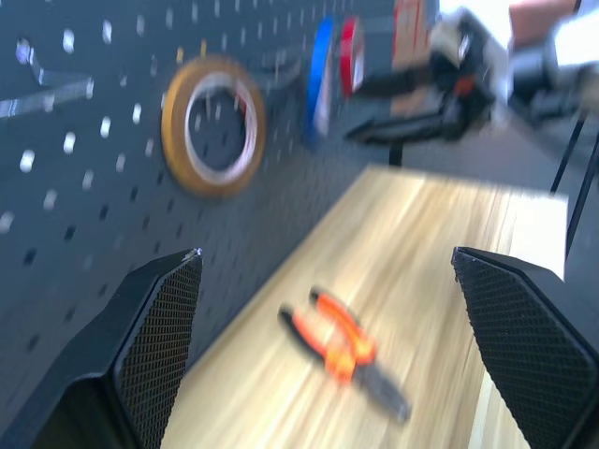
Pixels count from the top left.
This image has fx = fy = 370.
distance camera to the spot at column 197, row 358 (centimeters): 35.1
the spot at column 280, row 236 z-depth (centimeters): 42.8
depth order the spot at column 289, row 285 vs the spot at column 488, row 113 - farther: spot at column 289, row 285
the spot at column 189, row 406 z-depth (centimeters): 31.5
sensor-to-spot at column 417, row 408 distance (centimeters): 29.4
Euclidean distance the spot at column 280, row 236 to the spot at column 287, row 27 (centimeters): 21.4
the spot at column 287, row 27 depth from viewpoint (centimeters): 32.3
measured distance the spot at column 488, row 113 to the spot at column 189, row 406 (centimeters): 33.9
